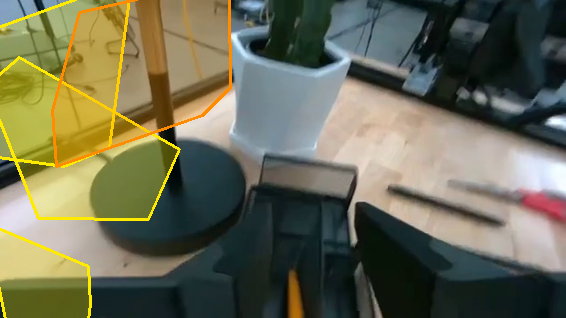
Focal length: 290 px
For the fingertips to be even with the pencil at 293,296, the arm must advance 65 mm.
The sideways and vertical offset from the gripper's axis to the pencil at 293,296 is 4 mm to the left and 107 mm down.
